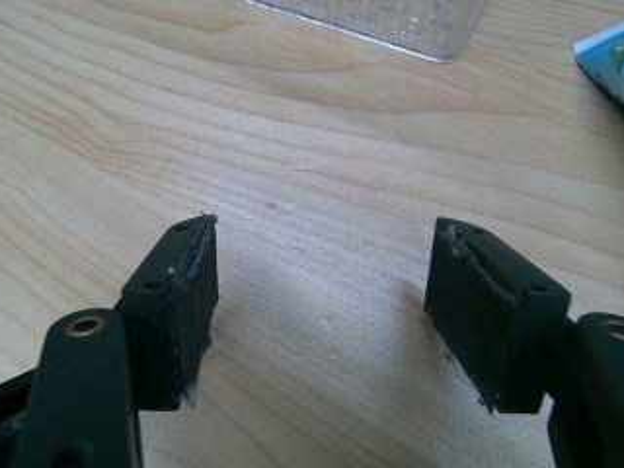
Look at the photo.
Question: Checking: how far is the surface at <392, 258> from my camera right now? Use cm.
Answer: 11.9 cm

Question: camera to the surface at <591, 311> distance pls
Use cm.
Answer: 11.3 cm

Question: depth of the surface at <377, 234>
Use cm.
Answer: 12.2 cm

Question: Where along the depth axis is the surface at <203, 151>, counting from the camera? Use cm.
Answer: 13.5 cm

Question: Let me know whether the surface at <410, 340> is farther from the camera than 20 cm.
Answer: No

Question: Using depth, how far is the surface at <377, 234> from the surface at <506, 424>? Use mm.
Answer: 55 mm

